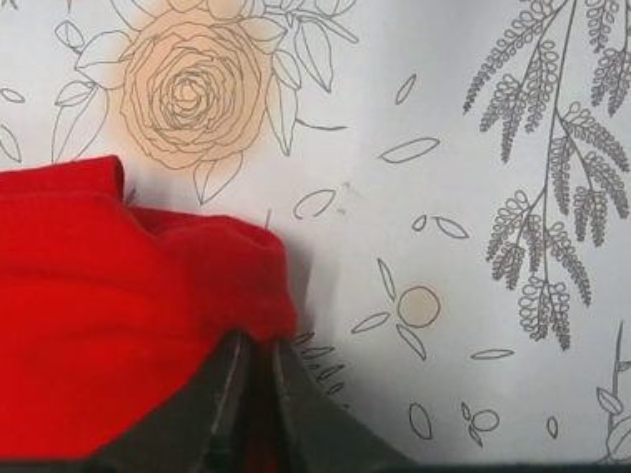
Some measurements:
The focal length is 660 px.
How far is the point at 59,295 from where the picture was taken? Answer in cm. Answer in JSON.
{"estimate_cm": 14}
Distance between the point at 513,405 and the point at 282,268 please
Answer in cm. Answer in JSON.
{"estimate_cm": 6}
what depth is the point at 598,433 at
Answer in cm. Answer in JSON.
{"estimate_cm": 14}
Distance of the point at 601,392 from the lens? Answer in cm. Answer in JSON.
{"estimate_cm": 14}
